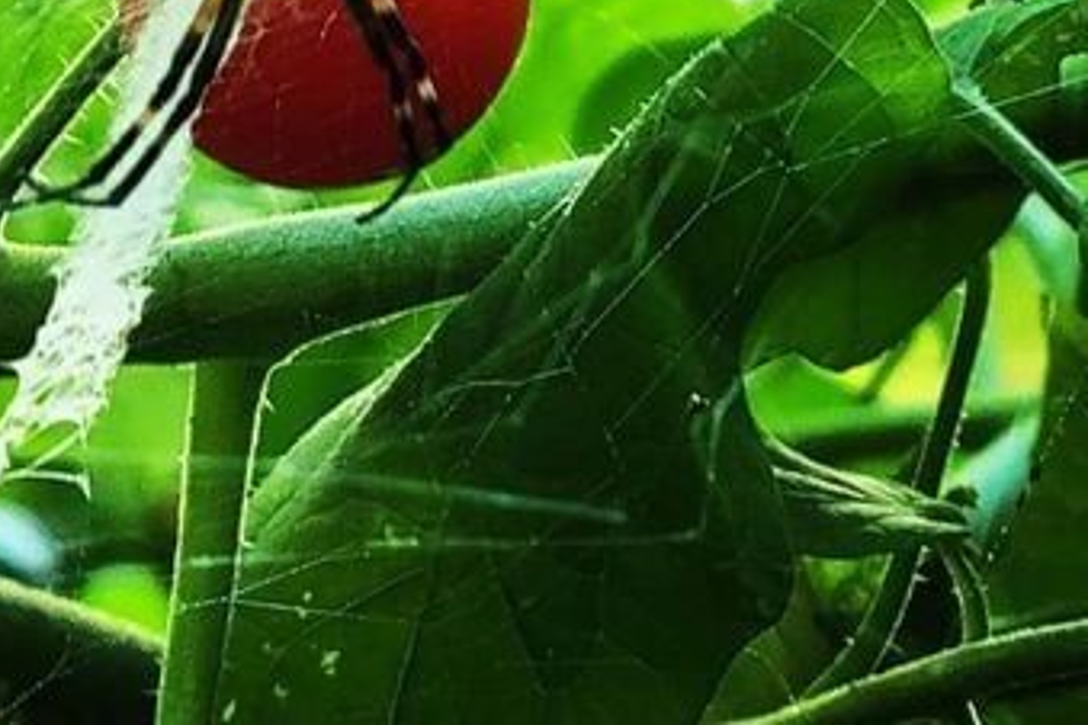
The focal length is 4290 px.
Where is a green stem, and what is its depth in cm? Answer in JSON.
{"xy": [922, 482], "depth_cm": 36.5}
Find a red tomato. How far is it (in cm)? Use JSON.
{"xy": [322, 49], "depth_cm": 32.3}
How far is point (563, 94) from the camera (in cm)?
34.8
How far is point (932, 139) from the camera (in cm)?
34.2
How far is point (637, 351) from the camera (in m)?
0.335
